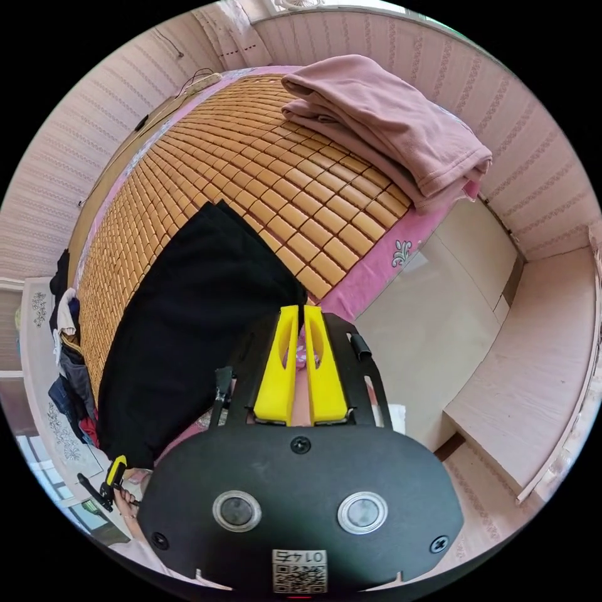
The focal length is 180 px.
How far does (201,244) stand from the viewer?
26.5cm

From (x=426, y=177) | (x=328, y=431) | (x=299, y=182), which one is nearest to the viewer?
(x=328, y=431)

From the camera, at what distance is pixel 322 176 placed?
243 mm

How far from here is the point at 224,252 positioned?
0.853 feet

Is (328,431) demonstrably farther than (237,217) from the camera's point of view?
No

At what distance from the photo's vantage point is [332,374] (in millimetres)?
73

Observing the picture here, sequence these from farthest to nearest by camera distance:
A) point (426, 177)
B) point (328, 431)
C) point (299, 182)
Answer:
point (299, 182) > point (426, 177) > point (328, 431)

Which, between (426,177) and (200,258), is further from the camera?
(200,258)

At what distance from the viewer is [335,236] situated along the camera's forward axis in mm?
238

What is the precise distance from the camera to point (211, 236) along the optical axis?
0.862 ft

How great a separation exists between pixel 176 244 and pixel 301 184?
10.13 inches

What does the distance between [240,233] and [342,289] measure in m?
0.186

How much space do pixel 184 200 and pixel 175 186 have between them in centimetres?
9.0

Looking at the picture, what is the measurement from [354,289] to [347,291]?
14 mm

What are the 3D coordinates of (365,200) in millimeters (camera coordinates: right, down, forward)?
(95, -163, 228)

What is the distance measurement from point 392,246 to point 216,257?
0.937 feet

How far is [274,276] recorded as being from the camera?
25.2 centimetres

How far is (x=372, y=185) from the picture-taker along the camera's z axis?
22.6 centimetres

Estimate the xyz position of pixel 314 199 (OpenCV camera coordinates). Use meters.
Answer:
(0.018, -0.170, 0.244)

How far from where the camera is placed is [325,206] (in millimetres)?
241

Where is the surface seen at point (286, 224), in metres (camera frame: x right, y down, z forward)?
(-0.025, -0.127, 0.252)

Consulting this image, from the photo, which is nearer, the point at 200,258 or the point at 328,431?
the point at 328,431

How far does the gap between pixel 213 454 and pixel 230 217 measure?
1.053ft
